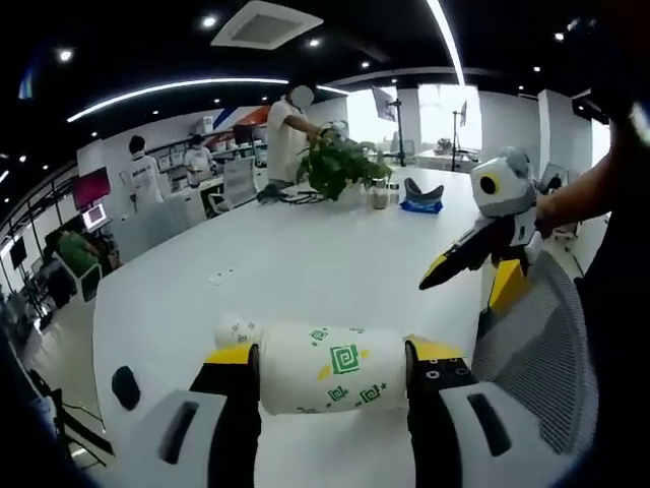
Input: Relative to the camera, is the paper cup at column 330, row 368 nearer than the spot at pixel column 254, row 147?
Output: yep
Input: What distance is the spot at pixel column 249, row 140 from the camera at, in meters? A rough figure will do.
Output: I'd say 3.77 meters.
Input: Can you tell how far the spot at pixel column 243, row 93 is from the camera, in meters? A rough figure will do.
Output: Somewhere near 4.35 meters.
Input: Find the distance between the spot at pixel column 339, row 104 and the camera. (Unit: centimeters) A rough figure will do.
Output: Somewhere near 539 centimeters.
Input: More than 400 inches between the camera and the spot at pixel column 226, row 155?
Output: nope
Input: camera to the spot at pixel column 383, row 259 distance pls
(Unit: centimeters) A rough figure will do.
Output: Approximately 54 centimeters.
